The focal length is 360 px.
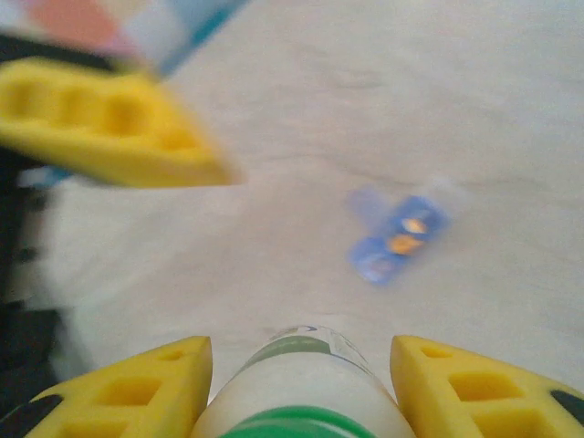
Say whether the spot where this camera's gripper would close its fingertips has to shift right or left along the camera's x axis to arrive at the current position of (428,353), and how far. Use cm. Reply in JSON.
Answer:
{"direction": "right", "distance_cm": 3.0}

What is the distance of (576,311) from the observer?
0.270 m

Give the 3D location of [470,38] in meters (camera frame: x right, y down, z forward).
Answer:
(0.213, -0.211, 0.414)

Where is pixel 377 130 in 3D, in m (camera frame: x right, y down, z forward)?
(0.101, -0.101, 0.403)

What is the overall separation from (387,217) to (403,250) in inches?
1.78

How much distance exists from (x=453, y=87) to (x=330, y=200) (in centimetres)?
18.6

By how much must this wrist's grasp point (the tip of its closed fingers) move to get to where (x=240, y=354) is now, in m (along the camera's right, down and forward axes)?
(-0.047, 0.094, 0.252)

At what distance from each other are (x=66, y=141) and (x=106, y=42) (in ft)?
1.947

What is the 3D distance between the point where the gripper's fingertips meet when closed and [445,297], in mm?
252

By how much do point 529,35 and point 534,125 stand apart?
0.123 meters

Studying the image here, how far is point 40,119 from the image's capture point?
3.41 inches

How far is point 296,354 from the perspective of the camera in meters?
0.081

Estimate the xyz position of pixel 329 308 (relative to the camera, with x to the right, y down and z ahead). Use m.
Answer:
(0.039, 0.083, 0.335)

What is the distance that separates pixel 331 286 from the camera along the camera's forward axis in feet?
1.126

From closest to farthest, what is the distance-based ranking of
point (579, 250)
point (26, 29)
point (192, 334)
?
point (579, 250) < point (192, 334) < point (26, 29)

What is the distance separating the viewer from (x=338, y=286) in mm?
341

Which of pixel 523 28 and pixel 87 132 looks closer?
pixel 87 132

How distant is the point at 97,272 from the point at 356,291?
1.081 ft

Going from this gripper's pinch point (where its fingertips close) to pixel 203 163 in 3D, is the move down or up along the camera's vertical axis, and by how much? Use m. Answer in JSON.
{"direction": "up", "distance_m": 0.049}

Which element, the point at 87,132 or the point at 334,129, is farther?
the point at 334,129

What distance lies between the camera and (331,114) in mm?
435

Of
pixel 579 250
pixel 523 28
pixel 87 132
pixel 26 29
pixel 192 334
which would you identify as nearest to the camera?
pixel 87 132

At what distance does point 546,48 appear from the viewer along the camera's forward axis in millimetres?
374

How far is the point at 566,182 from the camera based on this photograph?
0.311 metres

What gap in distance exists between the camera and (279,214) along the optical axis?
399 mm

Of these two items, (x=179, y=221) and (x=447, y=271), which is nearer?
(x=447, y=271)

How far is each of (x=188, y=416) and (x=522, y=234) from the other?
0.322 metres
